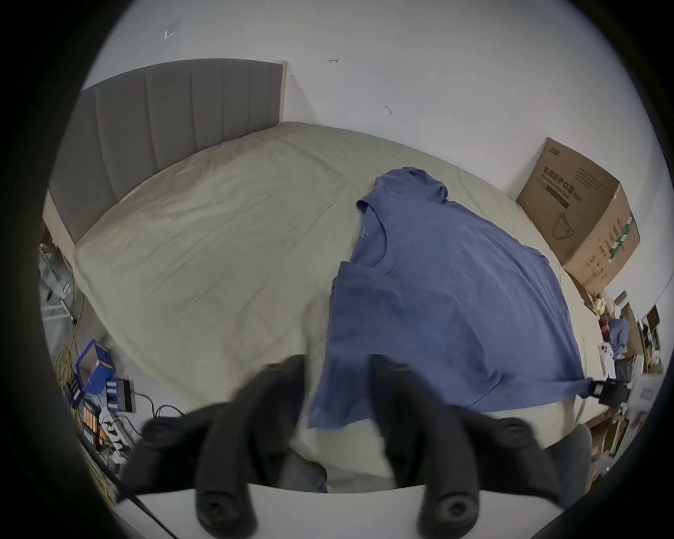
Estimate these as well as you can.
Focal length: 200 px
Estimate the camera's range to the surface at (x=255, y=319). 19.2 centimetres
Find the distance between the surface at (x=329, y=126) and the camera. 89.2 centimetres
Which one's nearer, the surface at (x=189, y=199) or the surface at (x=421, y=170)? The surface at (x=189, y=199)
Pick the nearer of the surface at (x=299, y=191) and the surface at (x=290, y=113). The surface at (x=299, y=191)
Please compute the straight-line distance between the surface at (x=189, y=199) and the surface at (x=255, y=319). 30.9 centimetres
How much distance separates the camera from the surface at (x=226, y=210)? 30.1 centimetres
